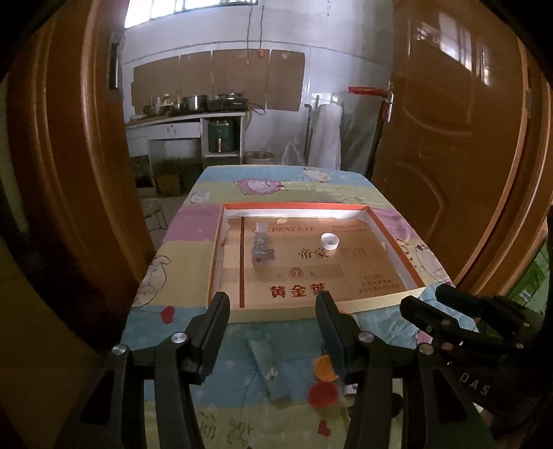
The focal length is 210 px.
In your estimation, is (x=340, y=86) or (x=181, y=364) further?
(x=340, y=86)

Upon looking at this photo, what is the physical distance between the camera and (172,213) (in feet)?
5.129

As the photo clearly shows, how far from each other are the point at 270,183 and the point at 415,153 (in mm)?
682

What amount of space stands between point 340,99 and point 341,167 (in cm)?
83.3

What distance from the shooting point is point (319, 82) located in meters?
1.647

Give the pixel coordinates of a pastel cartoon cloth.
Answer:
[194,221]

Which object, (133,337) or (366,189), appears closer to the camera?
(133,337)

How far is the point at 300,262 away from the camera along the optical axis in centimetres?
31.8

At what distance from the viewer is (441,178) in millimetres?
567

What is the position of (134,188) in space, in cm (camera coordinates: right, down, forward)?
(-20.0, -7.6, 24.8)

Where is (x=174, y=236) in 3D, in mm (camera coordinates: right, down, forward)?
(-178, -8, 349)

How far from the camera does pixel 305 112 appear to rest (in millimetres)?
1837

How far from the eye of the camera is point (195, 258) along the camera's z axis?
1.021 ft

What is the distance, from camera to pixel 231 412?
0.501ft

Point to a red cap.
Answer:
(321, 394)

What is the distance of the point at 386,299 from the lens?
24.2cm

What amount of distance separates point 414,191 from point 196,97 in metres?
1.690

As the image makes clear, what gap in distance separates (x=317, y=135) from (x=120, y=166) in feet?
4.776

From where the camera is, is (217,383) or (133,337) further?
(133,337)

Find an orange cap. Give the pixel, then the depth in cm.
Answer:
(325, 368), 18.8 cm

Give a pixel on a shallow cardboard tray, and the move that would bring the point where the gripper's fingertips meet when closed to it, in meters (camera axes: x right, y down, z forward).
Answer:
(377, 302), offset (0.133, 0.045, 0.113)

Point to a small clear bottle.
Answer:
[261,247]

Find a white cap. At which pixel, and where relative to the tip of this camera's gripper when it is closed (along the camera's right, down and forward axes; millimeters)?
(330, 240), offset (96, -35, 222)
